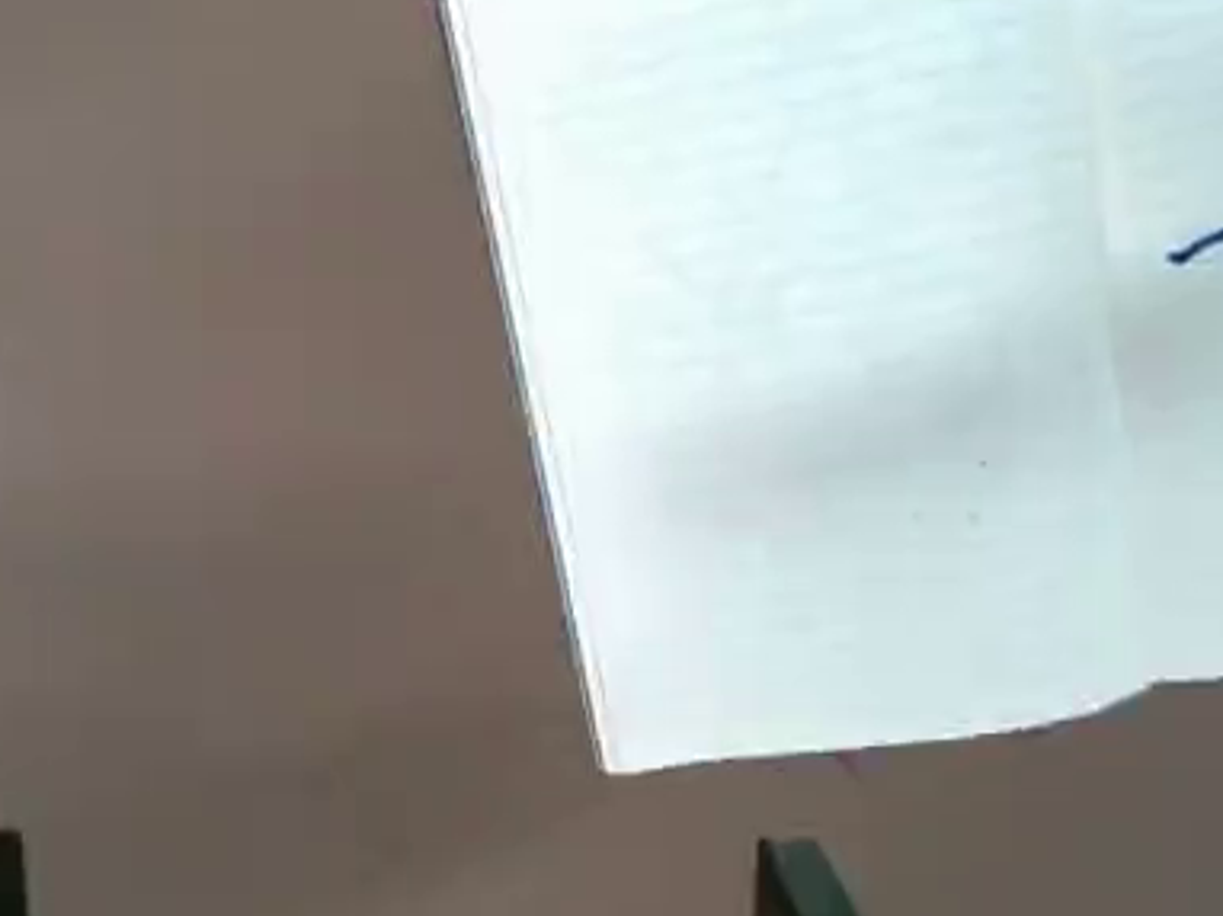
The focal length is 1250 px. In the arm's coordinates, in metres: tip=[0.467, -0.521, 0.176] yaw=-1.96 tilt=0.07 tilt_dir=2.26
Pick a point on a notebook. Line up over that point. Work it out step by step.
Notebook: pixel (987, 222)
Going straight down, the gripper lands at: (464, 517)
Error right in the picture ≈ 0.129 m
Error up in the picture ≈ 0.077 m
Picture right, in the arm's axes = (cos(yaw), sin(yaw)) = (cos(-1.96), sin(-1.96)) = (-0.379, -0.925)
Picture up, in the arm's axes = (-sin(yaw), cos(yaw)) = (0.925, -0.379)
Move = error right · picture right + error up · picture up = 0.129 · (-0.379, -0.925) + 0.077 · (0.925, -0.379) = (0.022, -0.149) m
Target = tip + move = (0.467, -0.521) + (0.022, -0.149) = (0.489, -0.670) m
Length of the move = √(0.022² + (-0.149)²) = 0.151 m
Lined up already (within 0.02 m)? 0.151 ≥ 0.02, so no
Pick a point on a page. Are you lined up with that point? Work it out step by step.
Page: pixel (782, 129)
Going straight down, the gripper lands at: (464, 517)
Error right in the picture ≈ 0.078 m
Error up in the picture ≈ 0.099 m
Picture right, in the arm's axes = (cos(yaw), sin(yaw)) = (cos(-1.96), sin(-1.96)) = (-0.379, -0.925)
Picture up, in the arm's axes = (-sin(yaw), cos(yaw)) = (0.925, -0.379)
Move = error right · picture right + error up · picture up = 0.078 · (-0.379, -0.925) + 0.099 · (0.925, -0.379) = (0.062, -0.110) m
Target = tip + move = (0.467, -0.521) + (0.062, -0.110) = (0.529, -0.631) m
Length of the move = √(0.062² + (-0.110)²) = 0.126 m
Lined up (within 0.02 m)? 0.126 ≥ 0.02, so no
